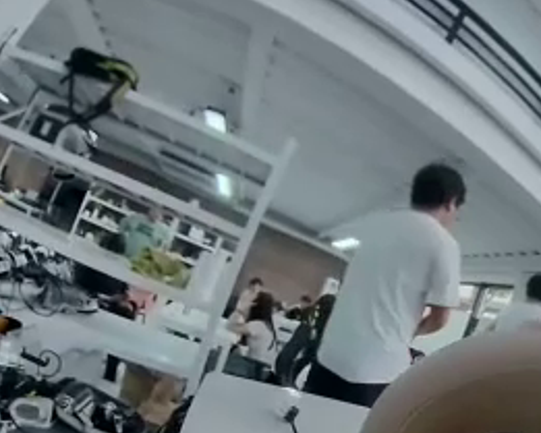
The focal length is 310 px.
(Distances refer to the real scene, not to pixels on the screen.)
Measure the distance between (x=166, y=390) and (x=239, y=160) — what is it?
1.50 metres

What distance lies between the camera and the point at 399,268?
0.99 metres

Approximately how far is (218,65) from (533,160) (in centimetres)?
290.8

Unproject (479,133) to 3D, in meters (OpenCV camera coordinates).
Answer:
(1.364, -0.657, 1.888)

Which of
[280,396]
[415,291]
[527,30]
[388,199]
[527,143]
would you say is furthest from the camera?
[388,199]

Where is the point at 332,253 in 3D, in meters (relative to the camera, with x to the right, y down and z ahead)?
(1.039, 0.618, 5.356)

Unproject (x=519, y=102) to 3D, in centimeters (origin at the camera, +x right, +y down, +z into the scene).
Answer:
(203.1, -116.1, 223.2)

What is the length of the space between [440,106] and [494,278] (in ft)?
9.90

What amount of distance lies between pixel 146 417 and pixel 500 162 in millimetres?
2811

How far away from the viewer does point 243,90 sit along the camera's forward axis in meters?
3.01

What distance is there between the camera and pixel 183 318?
86.30 inches

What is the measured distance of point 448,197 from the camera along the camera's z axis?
3.575ft

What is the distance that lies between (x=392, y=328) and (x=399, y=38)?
181.4 centimetres

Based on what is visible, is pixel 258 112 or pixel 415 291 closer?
pixel 415 291

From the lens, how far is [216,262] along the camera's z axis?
1.72 metres

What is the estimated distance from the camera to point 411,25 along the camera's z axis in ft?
6.03

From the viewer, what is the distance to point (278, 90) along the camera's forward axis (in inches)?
120.98

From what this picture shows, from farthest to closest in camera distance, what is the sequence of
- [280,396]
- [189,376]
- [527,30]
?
[527,30]
[189,376]
[280,396]

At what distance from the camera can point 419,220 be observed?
1.04m

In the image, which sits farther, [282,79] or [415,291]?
[282,79]

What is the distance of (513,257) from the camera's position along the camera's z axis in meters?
3.36

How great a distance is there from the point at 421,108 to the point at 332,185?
2.50 m

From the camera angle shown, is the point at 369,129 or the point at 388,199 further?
the point at 388,199
